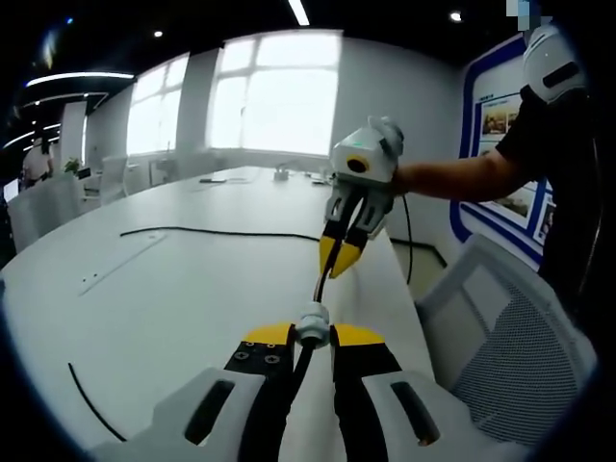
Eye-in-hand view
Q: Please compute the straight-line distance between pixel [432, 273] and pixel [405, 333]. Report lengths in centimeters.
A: Roughly 203.7 centimeters
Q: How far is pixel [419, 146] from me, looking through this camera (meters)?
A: Roughly 1.926 meters
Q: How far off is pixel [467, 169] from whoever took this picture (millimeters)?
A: Roughly 268 millimeters
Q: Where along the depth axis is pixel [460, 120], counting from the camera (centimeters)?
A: Roughly 164.8 centimeters
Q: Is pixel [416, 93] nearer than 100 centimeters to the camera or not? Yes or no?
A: No
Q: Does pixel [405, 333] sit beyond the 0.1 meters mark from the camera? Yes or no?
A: Yes
